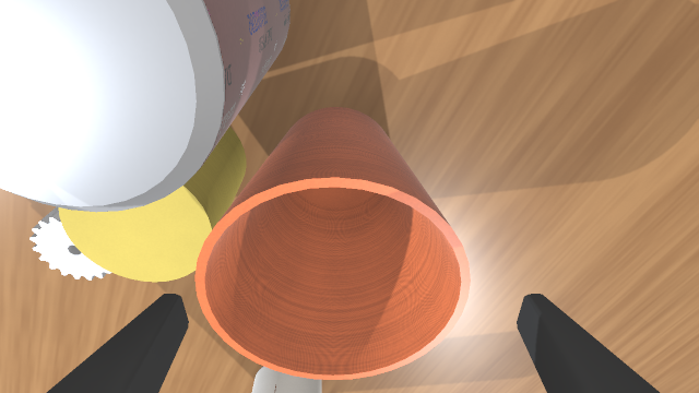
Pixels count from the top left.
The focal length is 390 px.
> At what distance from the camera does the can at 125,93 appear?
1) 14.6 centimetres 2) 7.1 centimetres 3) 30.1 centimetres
2
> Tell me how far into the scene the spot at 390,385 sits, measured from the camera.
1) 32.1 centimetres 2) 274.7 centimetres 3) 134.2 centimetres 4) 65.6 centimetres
1
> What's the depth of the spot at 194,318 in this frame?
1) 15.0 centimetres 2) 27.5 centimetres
2
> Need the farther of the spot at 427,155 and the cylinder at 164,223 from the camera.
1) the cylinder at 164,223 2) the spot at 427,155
2
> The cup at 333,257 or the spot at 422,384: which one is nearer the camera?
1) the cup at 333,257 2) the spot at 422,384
1
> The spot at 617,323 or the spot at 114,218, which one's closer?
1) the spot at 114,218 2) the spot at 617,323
1
